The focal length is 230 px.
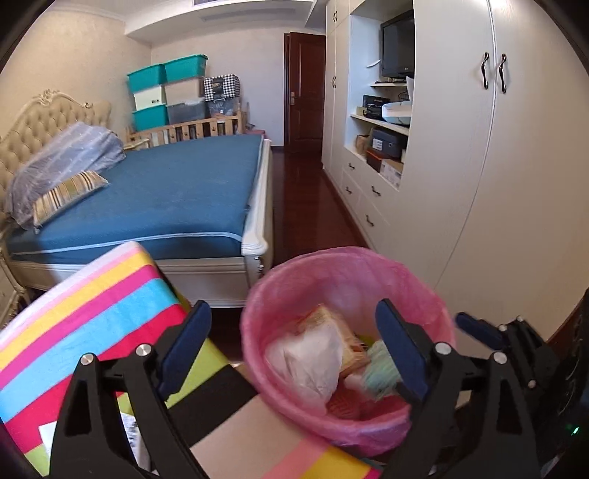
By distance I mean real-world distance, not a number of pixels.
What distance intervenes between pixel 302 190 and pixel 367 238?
45.88 inches

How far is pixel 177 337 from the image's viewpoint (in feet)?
0.250

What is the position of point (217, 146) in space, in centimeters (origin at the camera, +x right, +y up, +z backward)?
(-56.1, 69.8, -148.6)

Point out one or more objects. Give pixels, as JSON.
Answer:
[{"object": "small green light", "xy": [575, 430]}]

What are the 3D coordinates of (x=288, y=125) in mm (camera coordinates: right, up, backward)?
(-90, 1885, -3306)

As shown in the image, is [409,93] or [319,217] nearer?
[409,93]

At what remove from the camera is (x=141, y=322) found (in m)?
0.217

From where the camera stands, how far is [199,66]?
83.41 inches

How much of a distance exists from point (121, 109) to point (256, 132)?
2.114 m

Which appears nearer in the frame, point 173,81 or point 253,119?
point 173,81

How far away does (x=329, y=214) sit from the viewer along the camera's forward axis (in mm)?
1976

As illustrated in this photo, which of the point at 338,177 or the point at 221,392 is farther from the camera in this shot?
the point at 338,177

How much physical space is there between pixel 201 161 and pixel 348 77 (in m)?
1.342

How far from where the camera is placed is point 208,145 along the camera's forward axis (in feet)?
5.054

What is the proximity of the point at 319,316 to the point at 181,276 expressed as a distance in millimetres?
663

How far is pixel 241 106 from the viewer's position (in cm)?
318.9

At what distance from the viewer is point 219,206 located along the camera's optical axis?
73.7 centimetres

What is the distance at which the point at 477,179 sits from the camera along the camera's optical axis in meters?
0.492
